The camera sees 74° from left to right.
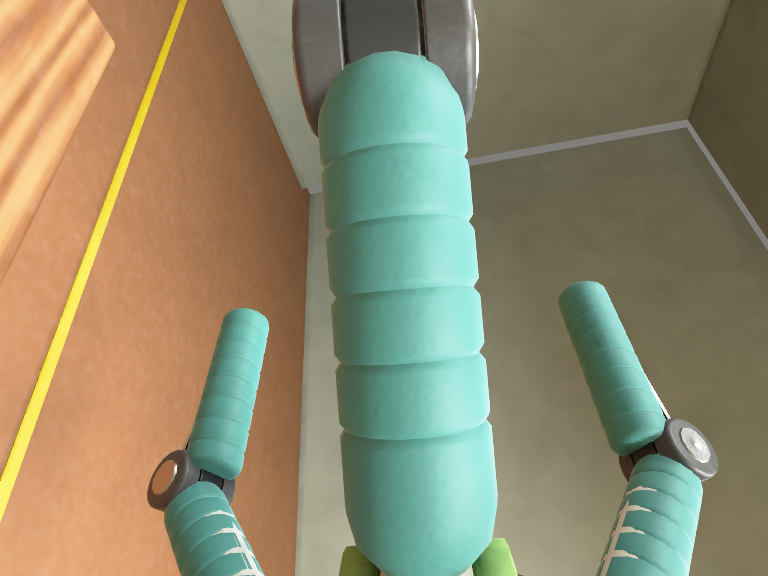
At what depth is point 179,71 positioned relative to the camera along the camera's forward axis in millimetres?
3034

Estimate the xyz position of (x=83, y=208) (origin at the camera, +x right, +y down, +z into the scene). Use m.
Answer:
(-1.191, -0.315, 2.006)

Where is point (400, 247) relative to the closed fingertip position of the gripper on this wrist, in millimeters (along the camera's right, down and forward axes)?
(-4, 11, -91)

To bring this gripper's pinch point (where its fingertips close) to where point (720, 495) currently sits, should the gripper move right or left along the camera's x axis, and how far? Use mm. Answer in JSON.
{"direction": "right", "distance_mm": 2283}

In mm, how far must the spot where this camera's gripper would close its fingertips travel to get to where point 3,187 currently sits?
668

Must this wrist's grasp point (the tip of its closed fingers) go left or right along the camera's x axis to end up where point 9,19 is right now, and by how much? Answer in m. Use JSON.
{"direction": "left", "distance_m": 0.489}

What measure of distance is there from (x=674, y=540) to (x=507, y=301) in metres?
4.646

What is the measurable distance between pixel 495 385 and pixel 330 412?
4.605 feet

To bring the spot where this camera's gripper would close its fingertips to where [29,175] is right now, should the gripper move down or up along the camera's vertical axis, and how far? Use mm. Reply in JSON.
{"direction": "up", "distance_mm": 129}

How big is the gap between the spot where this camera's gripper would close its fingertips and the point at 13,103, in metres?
0.728

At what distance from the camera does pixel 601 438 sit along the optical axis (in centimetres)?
379.0

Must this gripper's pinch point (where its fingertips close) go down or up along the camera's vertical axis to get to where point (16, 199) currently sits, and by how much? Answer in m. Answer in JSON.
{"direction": "up", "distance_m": 0.094}

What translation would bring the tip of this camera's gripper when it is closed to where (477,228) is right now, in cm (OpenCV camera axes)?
(94.9, -59.3, 503.7)

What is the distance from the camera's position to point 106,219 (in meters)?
2.127

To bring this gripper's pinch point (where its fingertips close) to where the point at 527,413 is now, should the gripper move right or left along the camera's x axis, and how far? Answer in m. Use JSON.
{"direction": "right", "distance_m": 1.128}

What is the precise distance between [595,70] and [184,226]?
3.906 m

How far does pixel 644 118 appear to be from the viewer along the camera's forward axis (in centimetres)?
508.6

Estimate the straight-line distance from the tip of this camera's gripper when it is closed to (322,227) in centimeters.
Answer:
552.4

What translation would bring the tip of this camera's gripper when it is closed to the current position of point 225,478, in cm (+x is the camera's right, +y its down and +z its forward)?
(-4.4, 6.1, -0.7)

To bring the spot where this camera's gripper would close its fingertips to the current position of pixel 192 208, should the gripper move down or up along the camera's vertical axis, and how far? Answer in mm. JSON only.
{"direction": "up", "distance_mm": 446}
